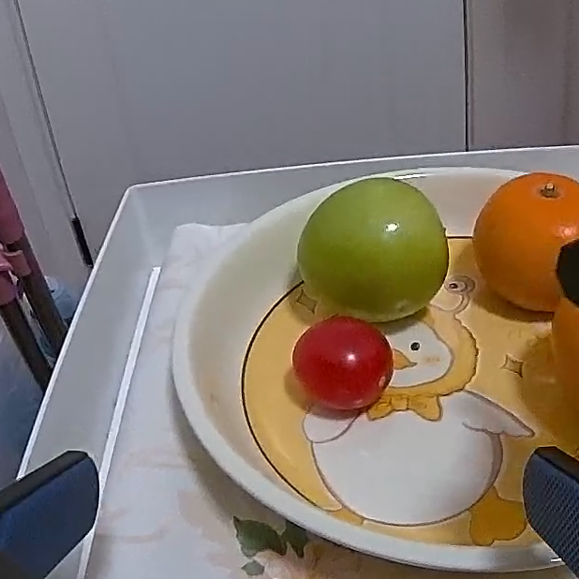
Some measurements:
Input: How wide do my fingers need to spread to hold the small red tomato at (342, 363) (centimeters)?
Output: 3.2 centimeters.
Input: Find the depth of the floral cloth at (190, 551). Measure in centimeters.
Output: 19.3 centimeters.
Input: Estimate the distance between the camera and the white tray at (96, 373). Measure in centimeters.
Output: 23.1 centimeters.
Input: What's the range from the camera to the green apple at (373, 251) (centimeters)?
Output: 24.0 centimeters.
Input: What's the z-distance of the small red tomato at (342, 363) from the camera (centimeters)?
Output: 22.0 centimeters.
